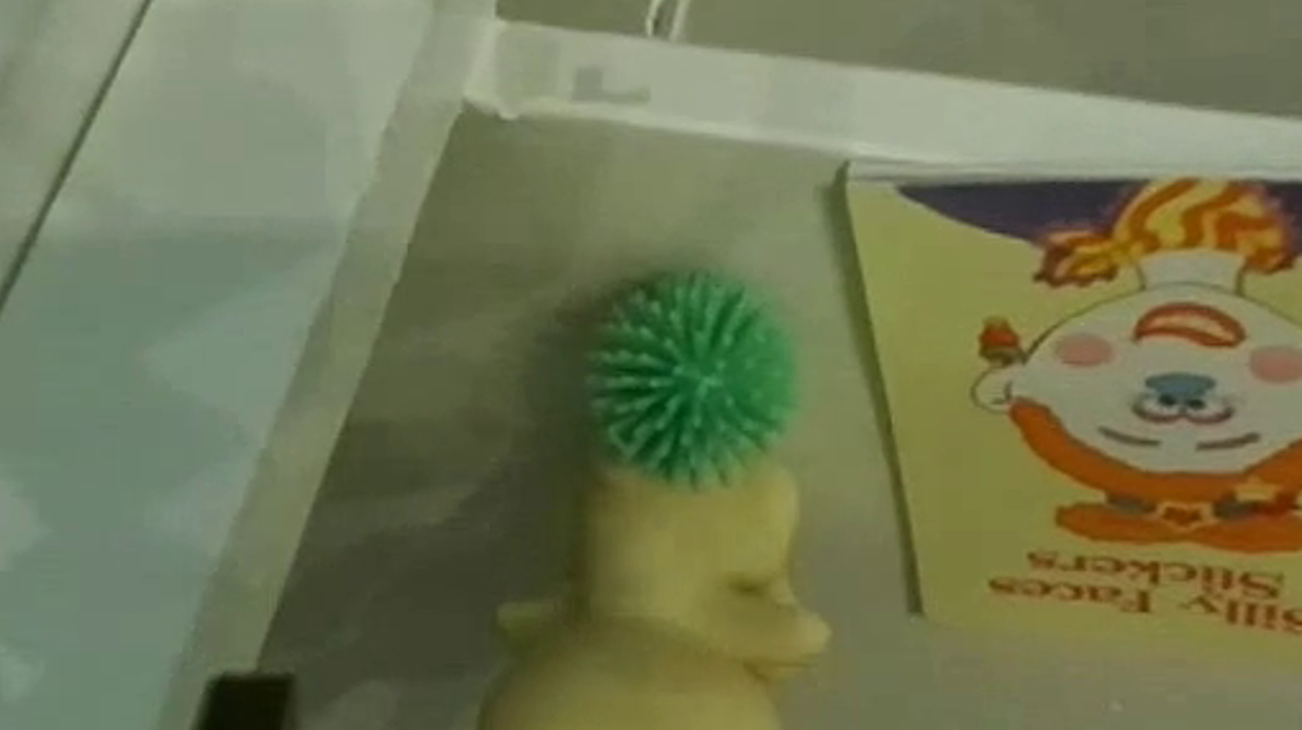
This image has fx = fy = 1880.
From the viewpoint of this photo, the sticker book is 336 mm away.
Measured from the camera, the green toy is 333 mm away.
As the crow flies, the sticker book at (1193,408) to the green toy at (693,375) is 90 mm.
Side to side, the width of the green toy is about 38 mm.
